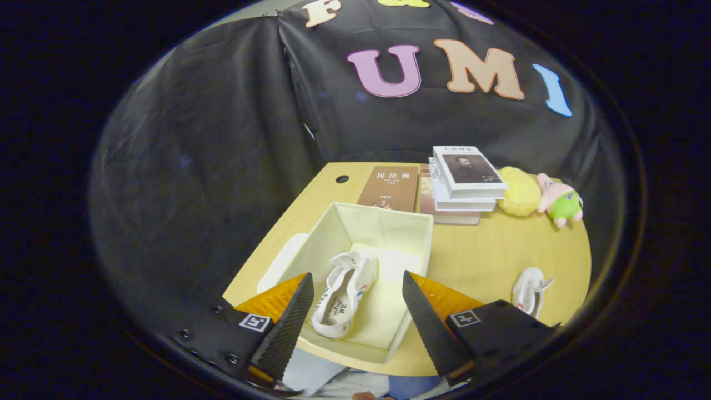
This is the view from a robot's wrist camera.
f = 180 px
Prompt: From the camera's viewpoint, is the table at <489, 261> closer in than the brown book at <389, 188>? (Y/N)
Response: Y

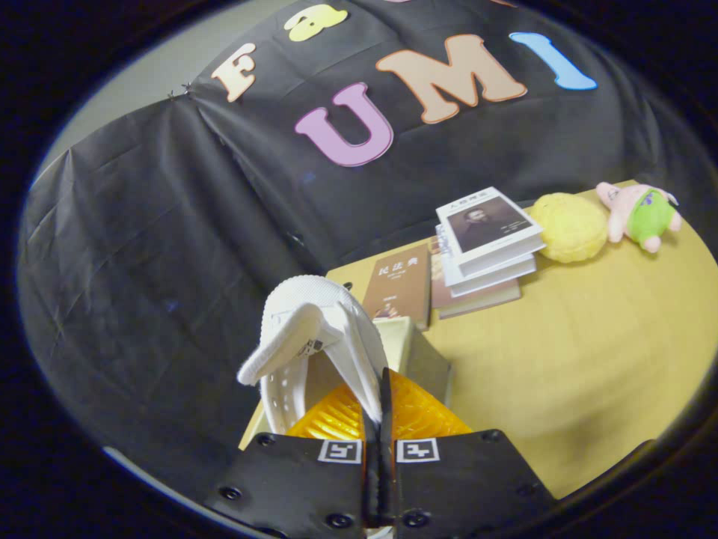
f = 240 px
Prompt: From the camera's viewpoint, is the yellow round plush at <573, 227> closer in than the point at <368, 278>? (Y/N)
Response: Y

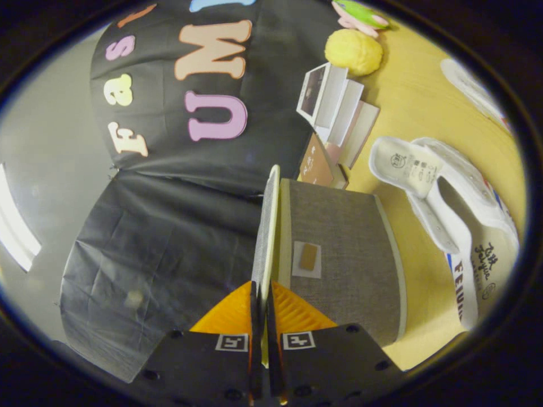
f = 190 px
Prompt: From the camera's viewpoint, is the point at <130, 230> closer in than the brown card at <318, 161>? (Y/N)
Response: N

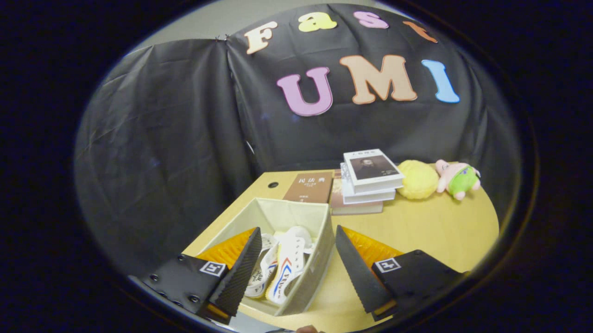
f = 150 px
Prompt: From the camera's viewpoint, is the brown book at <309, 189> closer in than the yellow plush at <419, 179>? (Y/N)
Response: N

